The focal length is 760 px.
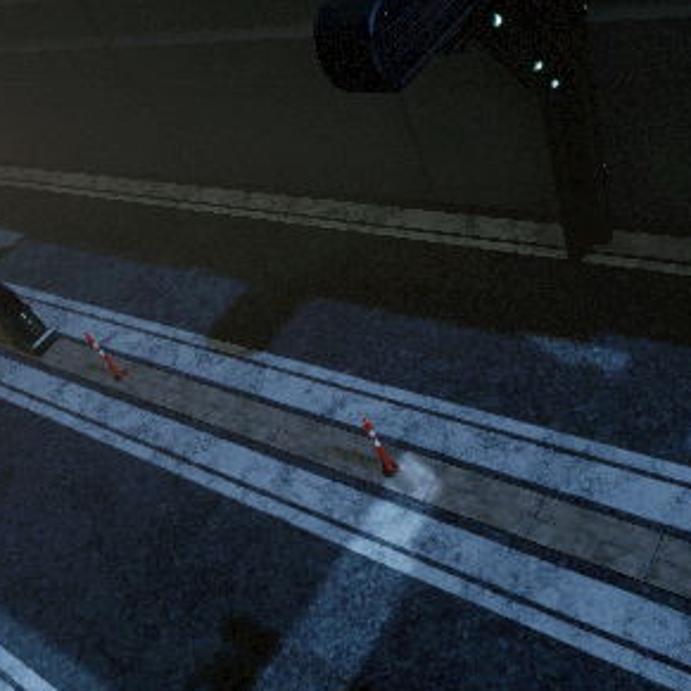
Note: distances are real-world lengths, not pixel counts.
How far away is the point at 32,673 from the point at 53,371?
5.55 m

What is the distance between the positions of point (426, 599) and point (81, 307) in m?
9.17

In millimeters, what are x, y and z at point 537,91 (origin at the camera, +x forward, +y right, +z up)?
(8533, 2170, 2836)

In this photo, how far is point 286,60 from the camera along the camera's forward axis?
11780 millimetres

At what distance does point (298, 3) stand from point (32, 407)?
7417mm

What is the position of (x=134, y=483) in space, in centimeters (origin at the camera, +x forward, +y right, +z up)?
(1038, -284, -188)

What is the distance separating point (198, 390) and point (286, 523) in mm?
3066

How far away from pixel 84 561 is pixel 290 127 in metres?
7.71

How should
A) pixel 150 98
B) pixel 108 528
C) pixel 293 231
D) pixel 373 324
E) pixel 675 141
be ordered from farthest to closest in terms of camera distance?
1. pixel 150 98
2. pixel 293 231
3. pixel 373 324
4. pixel 108 528
5. pixel 675 141

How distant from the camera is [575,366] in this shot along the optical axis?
358 inches

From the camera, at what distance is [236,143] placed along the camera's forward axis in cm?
1441

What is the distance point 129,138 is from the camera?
16.4m

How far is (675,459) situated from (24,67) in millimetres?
14854

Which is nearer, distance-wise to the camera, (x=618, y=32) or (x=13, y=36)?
(x=618, y=32)

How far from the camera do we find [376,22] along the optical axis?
19.0ft

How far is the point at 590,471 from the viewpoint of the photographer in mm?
8013

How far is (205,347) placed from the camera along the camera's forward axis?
39.3 feet

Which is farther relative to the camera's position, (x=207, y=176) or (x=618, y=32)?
(x=207, y=176)

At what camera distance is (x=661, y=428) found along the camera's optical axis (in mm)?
8066

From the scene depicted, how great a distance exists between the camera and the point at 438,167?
11.9m

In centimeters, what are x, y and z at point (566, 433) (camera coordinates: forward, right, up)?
(846, 251, -101)

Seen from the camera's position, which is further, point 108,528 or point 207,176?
point 207,176

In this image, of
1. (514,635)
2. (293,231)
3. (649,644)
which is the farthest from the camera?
(293,231)
